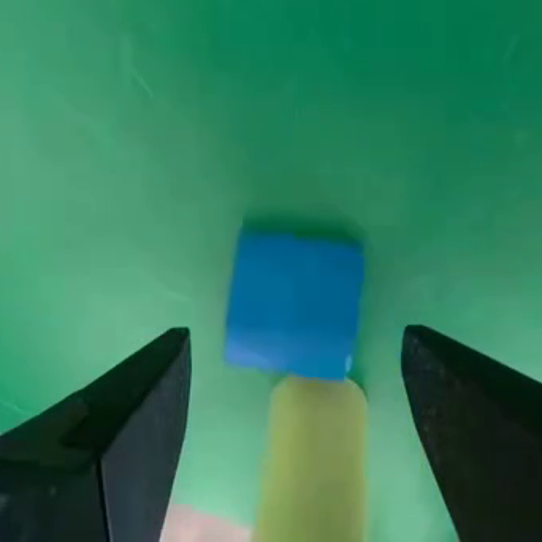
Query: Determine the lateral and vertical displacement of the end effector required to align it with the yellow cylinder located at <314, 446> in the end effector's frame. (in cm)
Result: 0.7 cm right, 3.5 cm down.
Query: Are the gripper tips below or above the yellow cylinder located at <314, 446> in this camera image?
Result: Above.
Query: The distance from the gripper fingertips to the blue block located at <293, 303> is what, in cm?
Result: 1.3 cm.
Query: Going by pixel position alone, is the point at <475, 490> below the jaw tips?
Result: Yes.
